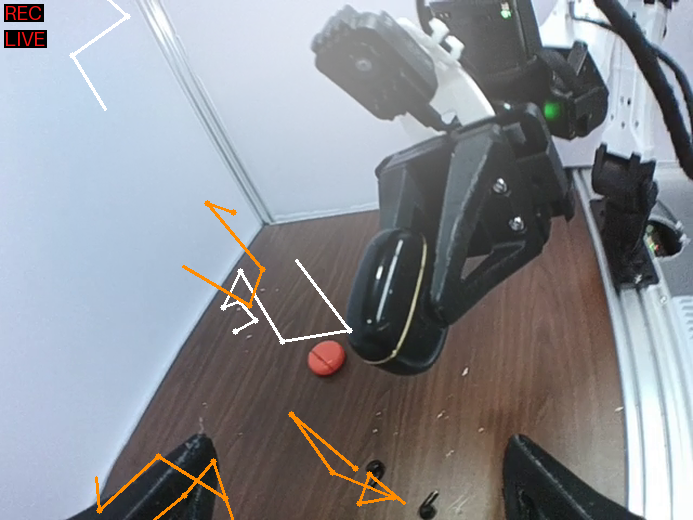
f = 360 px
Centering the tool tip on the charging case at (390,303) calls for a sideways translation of 1.0 cm right.
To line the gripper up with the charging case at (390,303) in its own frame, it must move 2.6 cm up.
